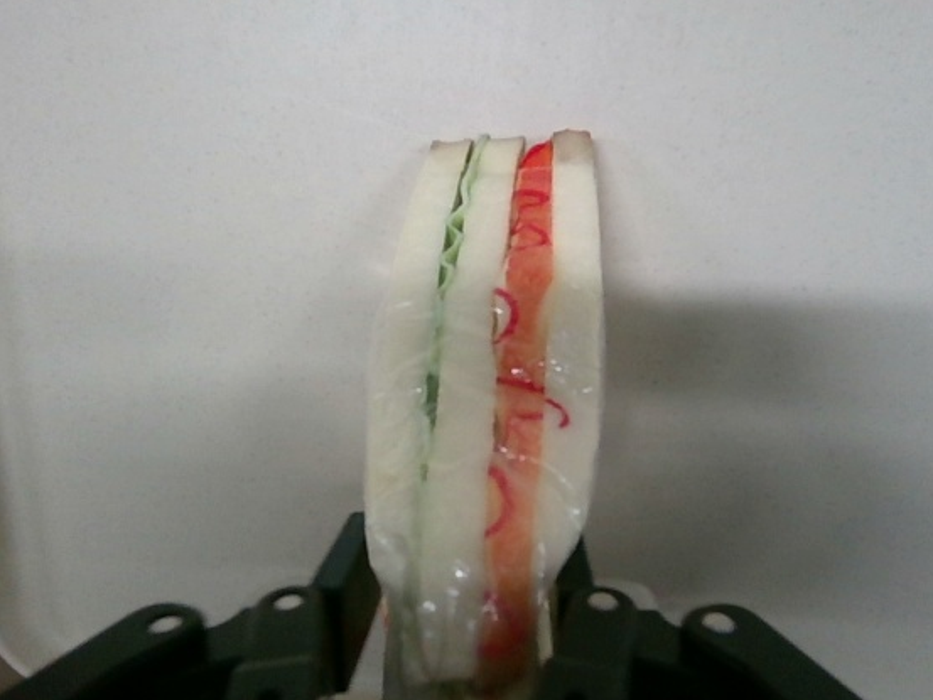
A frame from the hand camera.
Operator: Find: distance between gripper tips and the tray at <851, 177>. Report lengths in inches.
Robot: approximately 5.8 in
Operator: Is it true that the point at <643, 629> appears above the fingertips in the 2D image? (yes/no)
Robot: no
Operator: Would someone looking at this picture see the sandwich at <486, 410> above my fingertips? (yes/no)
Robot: yes
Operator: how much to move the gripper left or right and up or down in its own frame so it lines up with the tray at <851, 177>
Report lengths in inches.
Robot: 4.3 in right, 3.6 in up
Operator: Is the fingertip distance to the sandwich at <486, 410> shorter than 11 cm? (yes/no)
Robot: yes
